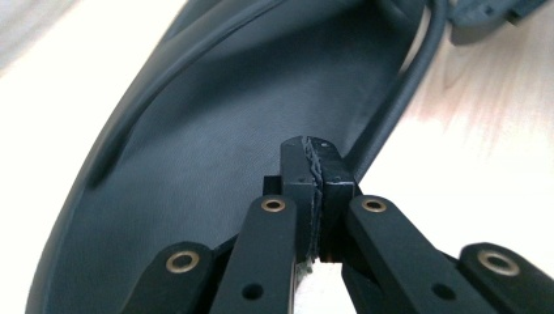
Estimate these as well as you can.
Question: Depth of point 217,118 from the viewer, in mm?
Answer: 142

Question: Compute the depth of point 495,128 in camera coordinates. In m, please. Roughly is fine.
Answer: 0.19

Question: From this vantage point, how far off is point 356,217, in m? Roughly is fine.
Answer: 0.07

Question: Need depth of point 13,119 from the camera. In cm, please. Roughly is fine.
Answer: 12

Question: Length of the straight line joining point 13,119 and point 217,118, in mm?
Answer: 86

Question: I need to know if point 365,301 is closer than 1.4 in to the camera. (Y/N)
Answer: N.

